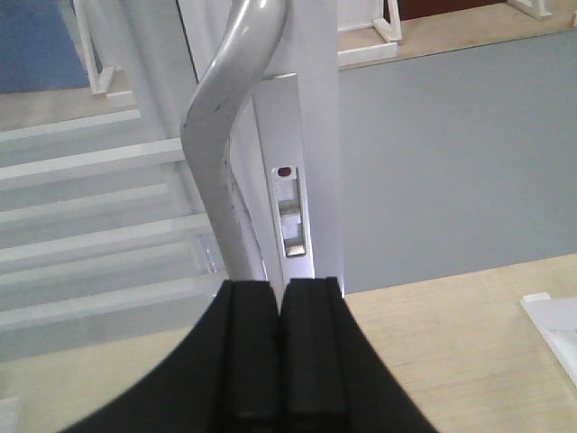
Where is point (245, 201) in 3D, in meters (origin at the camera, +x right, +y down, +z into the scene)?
(-0.022, 0.002, 0.278)

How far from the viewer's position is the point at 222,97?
20.8 centimetres

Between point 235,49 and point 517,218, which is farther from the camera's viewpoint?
point 517,218

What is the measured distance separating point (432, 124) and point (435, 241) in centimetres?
73.0

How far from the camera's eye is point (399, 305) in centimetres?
126.3

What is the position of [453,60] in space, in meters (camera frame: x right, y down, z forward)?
(0.937, -0.745, 2.437)

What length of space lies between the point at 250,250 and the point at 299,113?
0.099m

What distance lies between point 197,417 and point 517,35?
296.5 cm

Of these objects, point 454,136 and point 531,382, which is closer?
point 531,382

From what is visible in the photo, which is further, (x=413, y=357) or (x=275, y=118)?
(x=413, y=357)

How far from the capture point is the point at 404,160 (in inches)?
71.98

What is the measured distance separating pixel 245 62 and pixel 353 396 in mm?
158

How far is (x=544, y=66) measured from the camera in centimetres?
225.2

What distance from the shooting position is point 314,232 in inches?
12.13

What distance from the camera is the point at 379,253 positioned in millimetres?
1460

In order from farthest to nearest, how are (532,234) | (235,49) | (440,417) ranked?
1. (532,234)
2. (440,417)
3. (235,49)

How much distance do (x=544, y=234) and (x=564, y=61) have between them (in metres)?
1.286

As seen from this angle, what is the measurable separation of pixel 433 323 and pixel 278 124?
1.108 meters

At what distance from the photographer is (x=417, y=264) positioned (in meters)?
1.403

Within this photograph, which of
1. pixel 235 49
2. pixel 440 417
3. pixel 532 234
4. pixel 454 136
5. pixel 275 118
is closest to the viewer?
pixel 235 49

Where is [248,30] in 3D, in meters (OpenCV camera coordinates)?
(-0.014, -0.072, 0.192)

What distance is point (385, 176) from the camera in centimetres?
176.1

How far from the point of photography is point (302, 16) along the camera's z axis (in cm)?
21.2
